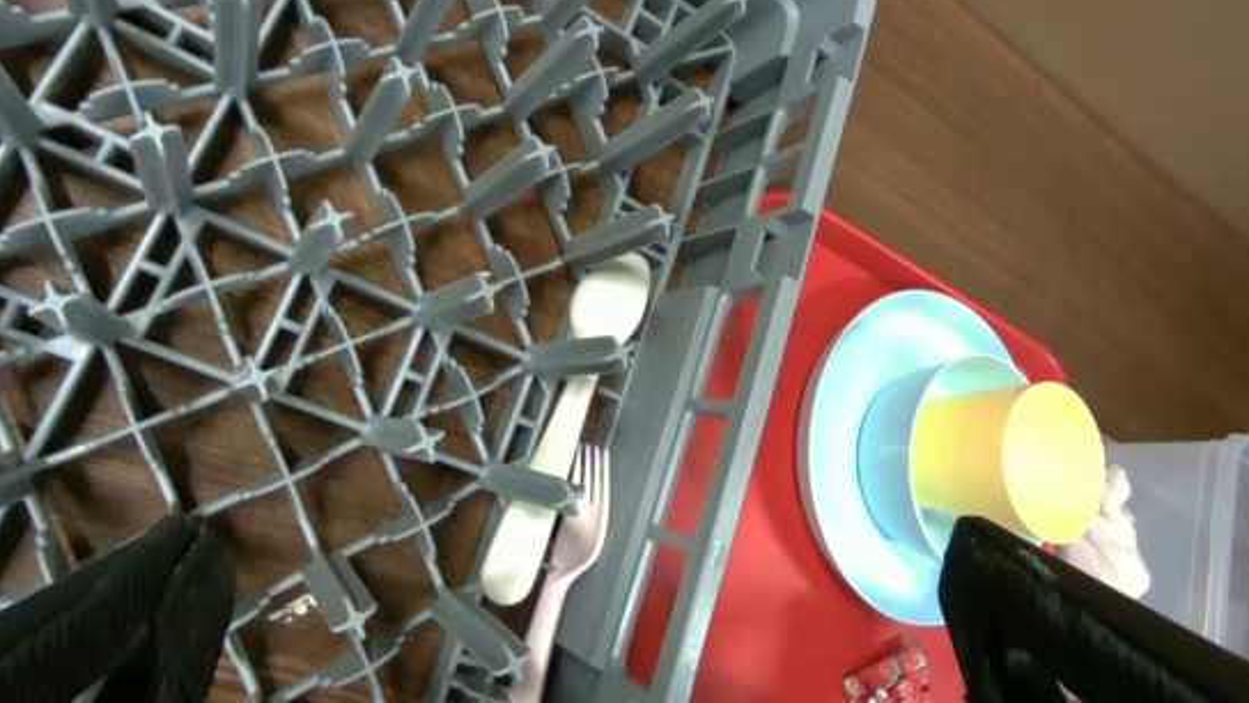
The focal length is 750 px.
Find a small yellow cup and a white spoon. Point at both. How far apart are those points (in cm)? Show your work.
Small yellow cup: at (1006, 442), depth ~ 34.2 cm
White spoon: at (609, 302), depth ~ 33.4 cm
Gap across the image ~ 19.5 cm
Depth gap = 34.2 - 33.4 = 0.8 cm
Distance = sqrt(gap across the image**2 + depth gap**2) = sqrt(19.5**2 + 0.8**2) = 19.5 cm
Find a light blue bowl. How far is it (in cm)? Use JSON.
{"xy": [919, 527], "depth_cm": 37.6}
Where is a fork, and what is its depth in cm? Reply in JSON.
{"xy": [577, 561], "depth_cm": 30.6}
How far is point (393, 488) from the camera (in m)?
0.306
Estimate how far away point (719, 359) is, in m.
0.334
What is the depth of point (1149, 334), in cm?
56.9
